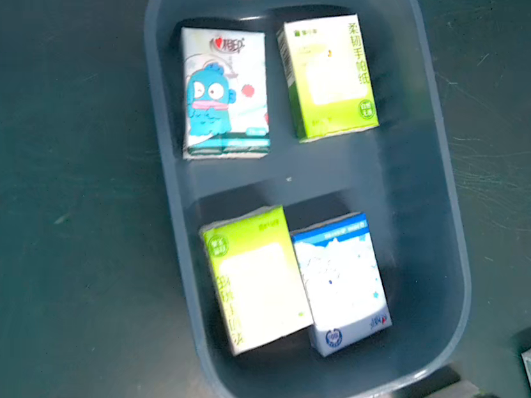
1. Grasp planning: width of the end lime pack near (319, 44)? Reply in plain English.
0.055 m, roughly.
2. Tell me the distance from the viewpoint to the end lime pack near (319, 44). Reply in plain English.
It's roughly 0.282 m from the lens.
